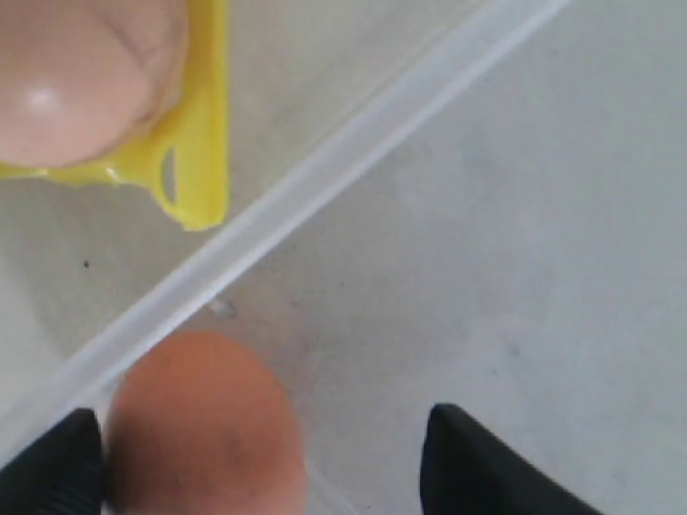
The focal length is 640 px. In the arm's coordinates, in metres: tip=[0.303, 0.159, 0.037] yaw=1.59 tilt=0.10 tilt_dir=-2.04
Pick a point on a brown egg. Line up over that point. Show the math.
Brown egg: at (37, 80)
Going straight down, the gripper lands at: (263, 448)
Offset right in the picture ≈ -0.029 m
Offset up in the picture ≈ 0.066 m
Picture right, in the arm's axes = (cos(yaw), sin(yaw)) = (cos(1.59), sin(1.59)) = (-0.019, 1.000)
Picture up, in the arm's axes = (-sin(yaw), cos(yaw)) = (-1.000, -0.019)
Move = offset right · picture right + offset up · picture up = -0.029 · (-0.019, 1.000) + 0.066 · (-1.000, -0.019) = (-0.065, -0.030) m
Goal = tip + move = (0.303, 0.159) + (-0.065, -0.030) = (0.238, 0.129) m
Distance to move = √((-0.065)² + (-0.030)²) = 0.072 m
Lined up before the move (within 0.02 m)? 0.072 ≥ 0.02, so no
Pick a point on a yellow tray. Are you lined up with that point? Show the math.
Yellow tray: at (191, 135)
Going straight down, the gripper lands at: (263, 448)
Offset right in the picture ≈ -0.014 m
Offset up in the picture ≈ 0.057 m
Picture right, in the arm's axes = (cos(yaw), sin(yaw)) = (cos(1.59), sin(1.59)) = (-0.019, 1.000)
Picture up, in the arm's axes = (-sin(yaw), cos(yaw)) = (-1.000, -0.019)
Move = offset right · picture right + offset up · picture up = -0.014 · (-0.019, 1.000) + 0.057 · (-1.000, -0.019) = (-0.057, -0.015) m
Goal = tip + move = (0.303, 0.159) + (-0.057, -0.015) = (0.246, 0.144) m
Distance to move = √((-0.057)² + (-0.015)²) = 0.059 m
Lined up (within 0.02 m)? 0.059 ≥ 0.02, so no
